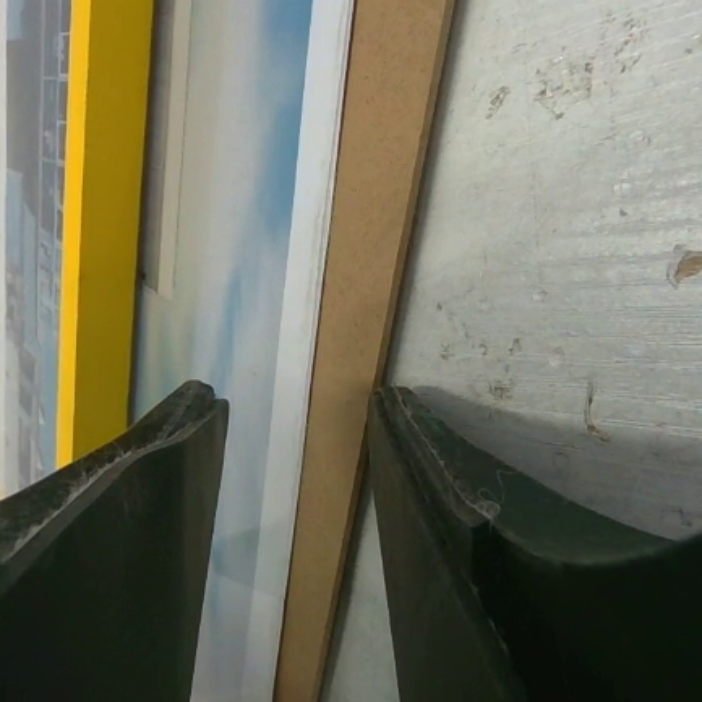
Question: Determine whether the brown backing is positioned to the right of the gripper in the frame. Reply YES or NO.
Answer: YES

